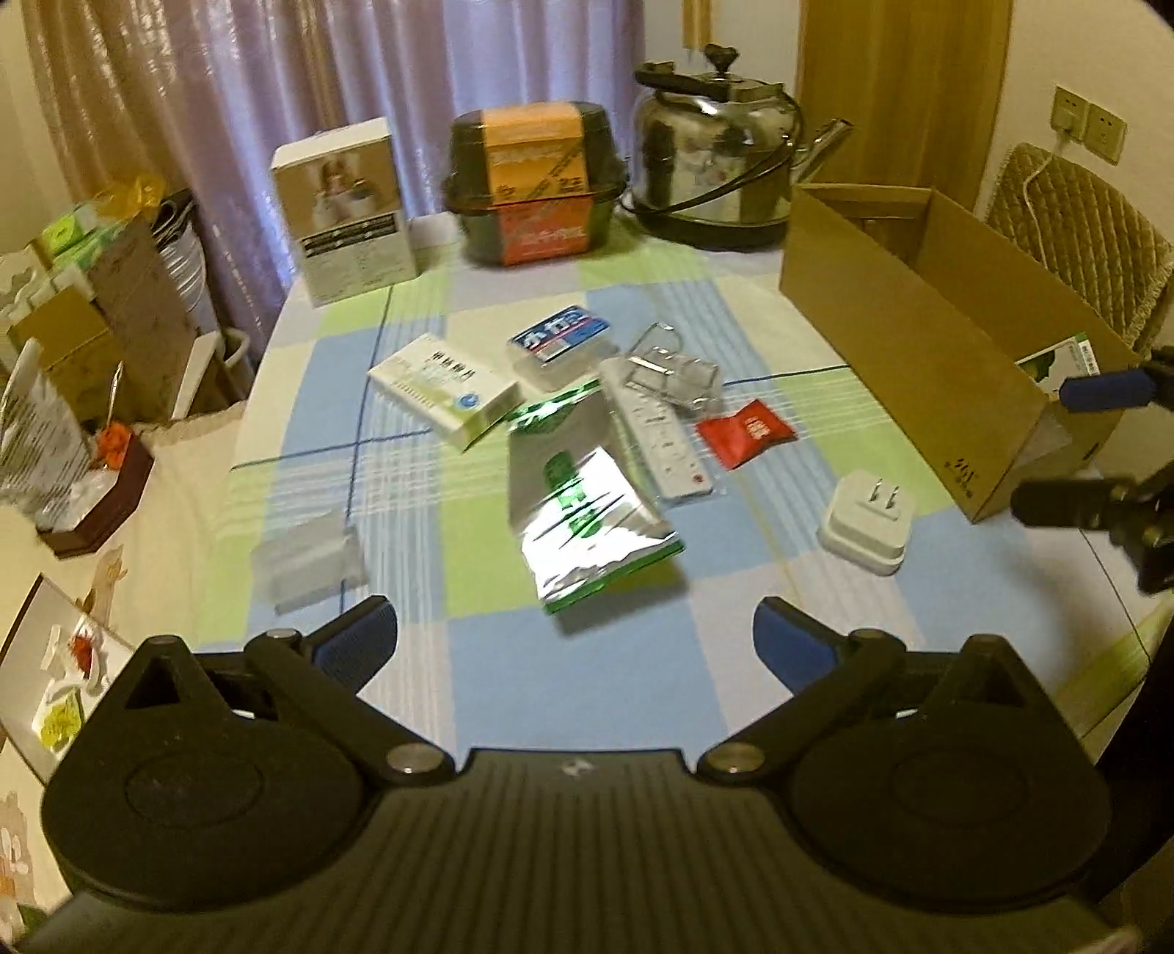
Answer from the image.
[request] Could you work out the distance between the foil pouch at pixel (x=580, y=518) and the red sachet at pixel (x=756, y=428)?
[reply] Around 0.170 meters.
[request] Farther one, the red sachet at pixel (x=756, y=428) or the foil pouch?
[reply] The red sachet.
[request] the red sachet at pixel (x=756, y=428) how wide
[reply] Around 0.035 meters.
